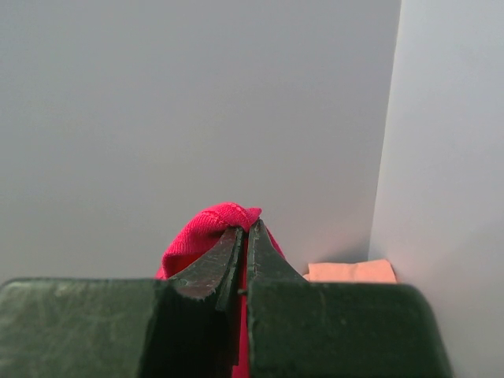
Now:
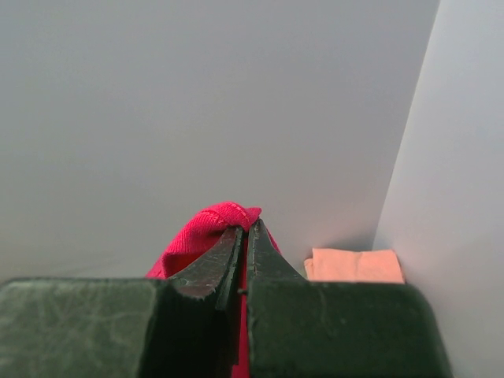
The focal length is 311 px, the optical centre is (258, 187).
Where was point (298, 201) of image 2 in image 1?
[288, 220]
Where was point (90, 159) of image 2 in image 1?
[84, 200]
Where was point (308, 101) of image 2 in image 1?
[285, 126]
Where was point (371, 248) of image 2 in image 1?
[366, 259]
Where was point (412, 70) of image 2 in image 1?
[382, 88]
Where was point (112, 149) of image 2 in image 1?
[104, 189]
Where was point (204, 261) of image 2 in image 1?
on the gripper
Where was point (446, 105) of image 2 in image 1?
[417, 119]
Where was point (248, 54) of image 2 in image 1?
[223, 91]
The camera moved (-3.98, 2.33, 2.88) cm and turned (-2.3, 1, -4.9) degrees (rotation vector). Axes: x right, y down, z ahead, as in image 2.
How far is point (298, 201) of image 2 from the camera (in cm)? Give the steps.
Same point in image 1: (288, 220)
Lens distortion: small
Corrected for the turn = (288, 220) rotated by (2.3, -1, 4.9) degrees = (280, 210)
Disparity in x = 280 - 298 = -18 px
Pixels from centre = 280 - 258 = 22 px
Depth = (focal length * move right - pixels from centre * move ahead) / disparity = (311 * (-3.98) - 22 * 2.88) / (-18) = (-1237.78 - 63.36) / (-18) = -1301.14 / (-18) = 72.3 cm
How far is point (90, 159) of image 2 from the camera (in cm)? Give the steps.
Same point in image 1: (84, 200)
Lens distortion: small
Corrected for the turn = (84, 200) rotated by (2.3, -1, 4.9) degrees = (77, 172)
Disparity in x = 77 - 90 = -13 px
Pixels from centre = 77 - 258 = -181 px
Depth = (focal length * move right - pixels from centre * move ahead) / disparity = (311 * (-3.98) - (-181) * 2.88) / (-13) = (-1237.78 - (-521.28)) / (-13) = -716.5 / (-13) = 55.1 cm
